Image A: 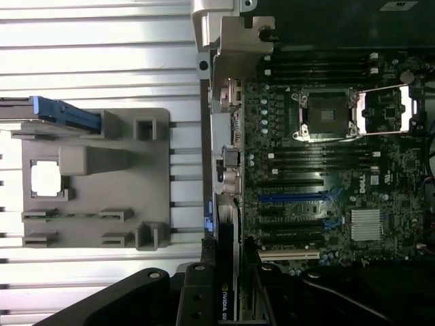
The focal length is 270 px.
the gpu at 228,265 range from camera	134 mm
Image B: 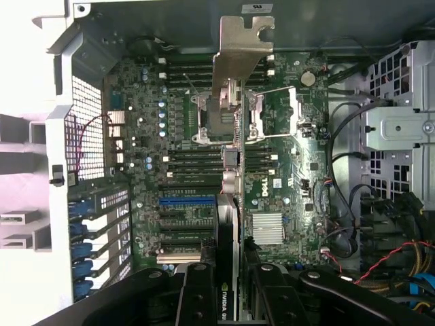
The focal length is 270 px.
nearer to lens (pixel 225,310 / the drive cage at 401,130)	Pixel 225,310
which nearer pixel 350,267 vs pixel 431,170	Pixel 431,170
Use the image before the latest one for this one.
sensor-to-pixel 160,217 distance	403 mm
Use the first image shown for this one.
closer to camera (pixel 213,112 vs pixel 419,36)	Pixel 213,112
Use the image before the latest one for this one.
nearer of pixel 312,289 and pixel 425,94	Pixel 312,289
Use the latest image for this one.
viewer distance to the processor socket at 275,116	378 mm
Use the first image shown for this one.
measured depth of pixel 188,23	394 mm
